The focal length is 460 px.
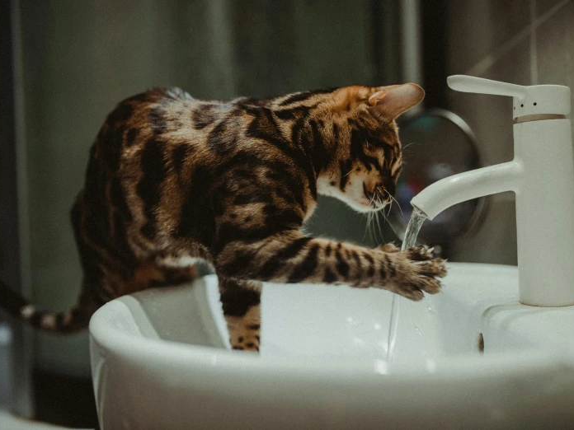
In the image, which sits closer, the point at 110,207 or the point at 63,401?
the point at 110,207

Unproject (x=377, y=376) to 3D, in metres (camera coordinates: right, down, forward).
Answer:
(0.05, 0.10, 0.28)

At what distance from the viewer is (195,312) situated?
26.8 inches

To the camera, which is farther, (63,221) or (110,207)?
(63,221)

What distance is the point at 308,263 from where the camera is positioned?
0.54 meters

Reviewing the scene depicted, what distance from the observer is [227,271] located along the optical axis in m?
0.57

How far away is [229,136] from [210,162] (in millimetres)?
44

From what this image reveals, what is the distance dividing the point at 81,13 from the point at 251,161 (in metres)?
0.57

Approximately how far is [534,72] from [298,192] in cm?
41

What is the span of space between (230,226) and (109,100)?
1.50 feet

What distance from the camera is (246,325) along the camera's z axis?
2.22 feet

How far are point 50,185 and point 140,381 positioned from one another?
759 mm

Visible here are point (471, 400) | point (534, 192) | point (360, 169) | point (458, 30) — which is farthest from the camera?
point (458, 30)

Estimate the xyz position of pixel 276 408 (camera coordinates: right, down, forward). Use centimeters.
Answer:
(-1, 12, 29)

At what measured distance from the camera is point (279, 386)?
0.93 feet

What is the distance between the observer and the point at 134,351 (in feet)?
1.09

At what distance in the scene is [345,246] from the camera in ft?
1.85

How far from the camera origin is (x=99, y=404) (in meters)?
0.40

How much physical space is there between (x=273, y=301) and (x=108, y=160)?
332mm

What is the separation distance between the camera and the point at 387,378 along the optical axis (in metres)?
0.28

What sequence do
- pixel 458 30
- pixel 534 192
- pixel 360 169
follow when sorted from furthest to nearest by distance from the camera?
pixel 458 30 > pixel 360 169 > pixel 534 192

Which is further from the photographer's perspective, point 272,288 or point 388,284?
point 272,288

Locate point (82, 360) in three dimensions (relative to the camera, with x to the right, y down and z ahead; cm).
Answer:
(-43, 30, 98)
